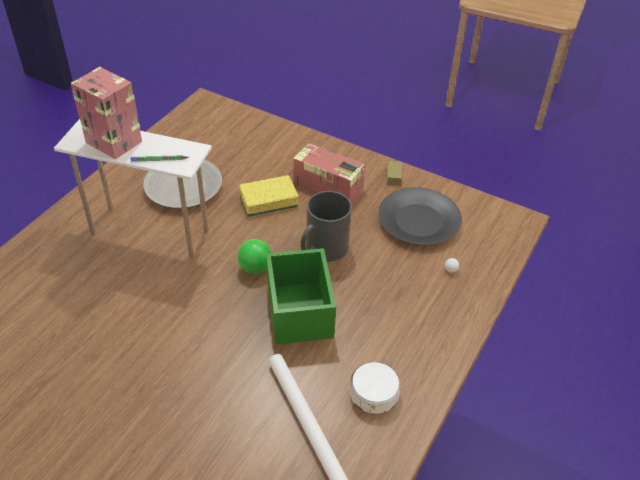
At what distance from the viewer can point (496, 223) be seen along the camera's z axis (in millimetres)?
1560

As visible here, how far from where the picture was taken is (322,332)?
1319 mm

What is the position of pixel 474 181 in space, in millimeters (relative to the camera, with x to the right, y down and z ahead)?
(581, -220, 2762)

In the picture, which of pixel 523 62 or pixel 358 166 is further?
pixel 523 62

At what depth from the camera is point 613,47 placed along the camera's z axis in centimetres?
347.5

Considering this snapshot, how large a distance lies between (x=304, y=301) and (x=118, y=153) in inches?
17.19

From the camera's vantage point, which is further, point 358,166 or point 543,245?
point 543,245

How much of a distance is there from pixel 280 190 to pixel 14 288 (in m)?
0.562

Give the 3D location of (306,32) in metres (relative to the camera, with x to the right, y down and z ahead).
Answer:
(-0.064, -0.990, 3.506)

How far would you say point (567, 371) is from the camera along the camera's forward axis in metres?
2.163

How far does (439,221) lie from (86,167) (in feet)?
5.493

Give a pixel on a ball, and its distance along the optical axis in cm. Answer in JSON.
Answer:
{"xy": [253, 256], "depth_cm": 139.7}

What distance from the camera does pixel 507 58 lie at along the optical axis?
11.100 feet

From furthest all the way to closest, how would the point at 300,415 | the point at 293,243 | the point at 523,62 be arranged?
the point at 523,62, the point at 293,243, the point at 300,415

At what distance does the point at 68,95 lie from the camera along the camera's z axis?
309.4 cm

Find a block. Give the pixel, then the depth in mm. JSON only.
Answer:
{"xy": [394, 173], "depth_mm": 1633}

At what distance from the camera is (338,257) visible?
147.0 cm

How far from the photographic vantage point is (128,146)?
1.342m

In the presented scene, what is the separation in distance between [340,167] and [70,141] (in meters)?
0.547
